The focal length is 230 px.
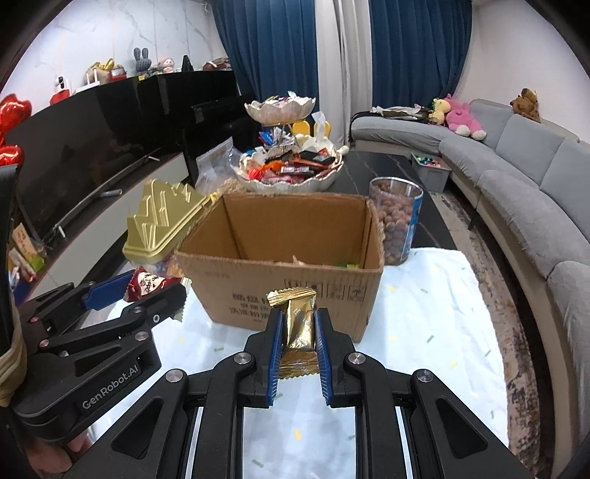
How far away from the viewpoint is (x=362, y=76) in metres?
1.87

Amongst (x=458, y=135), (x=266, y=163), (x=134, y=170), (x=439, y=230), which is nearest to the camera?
(x=439, y=230)

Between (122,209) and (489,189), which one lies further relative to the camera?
(122,209)

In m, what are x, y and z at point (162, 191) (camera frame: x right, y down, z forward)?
(-0.256, -0.117, 0.362)

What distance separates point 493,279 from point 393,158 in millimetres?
776

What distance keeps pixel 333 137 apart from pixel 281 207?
237.7 cm

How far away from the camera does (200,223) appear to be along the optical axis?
29.5 cm

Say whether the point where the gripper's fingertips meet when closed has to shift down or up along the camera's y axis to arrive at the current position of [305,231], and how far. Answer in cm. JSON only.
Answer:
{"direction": "up", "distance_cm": 7.3}

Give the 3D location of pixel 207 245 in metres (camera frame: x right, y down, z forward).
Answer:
(-0.133, -0.012, 0.316)

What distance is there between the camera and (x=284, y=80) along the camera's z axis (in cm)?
196.4

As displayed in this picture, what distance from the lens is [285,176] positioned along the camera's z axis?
0.51 m

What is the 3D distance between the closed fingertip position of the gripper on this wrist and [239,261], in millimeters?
115

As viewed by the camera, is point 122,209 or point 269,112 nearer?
point 269,112

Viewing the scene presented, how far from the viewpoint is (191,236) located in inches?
10.80

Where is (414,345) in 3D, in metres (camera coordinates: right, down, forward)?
(0.170, 0.134, 0.283)

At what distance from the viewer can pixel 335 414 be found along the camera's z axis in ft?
0.74

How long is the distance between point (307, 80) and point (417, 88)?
48.89 inches

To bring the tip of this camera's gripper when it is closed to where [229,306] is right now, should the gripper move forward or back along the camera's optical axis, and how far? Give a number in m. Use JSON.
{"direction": "forward", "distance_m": 0.160}

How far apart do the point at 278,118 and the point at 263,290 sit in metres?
0.47

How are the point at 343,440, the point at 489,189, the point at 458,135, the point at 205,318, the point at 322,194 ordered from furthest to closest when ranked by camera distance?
1. the point at 458,135
2. the point at 489,189
3. the point at 205,318
4. the point at 322,194
5. the point at 343,440

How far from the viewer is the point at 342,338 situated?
0.09 m

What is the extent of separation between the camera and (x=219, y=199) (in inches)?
13.21

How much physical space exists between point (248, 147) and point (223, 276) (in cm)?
232.9

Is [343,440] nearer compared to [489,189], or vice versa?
[343,440]

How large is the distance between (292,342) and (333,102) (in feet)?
8.55

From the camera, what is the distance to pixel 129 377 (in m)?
0.06

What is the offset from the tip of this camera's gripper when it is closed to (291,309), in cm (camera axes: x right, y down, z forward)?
(-0.5, -0.7, -1.1)
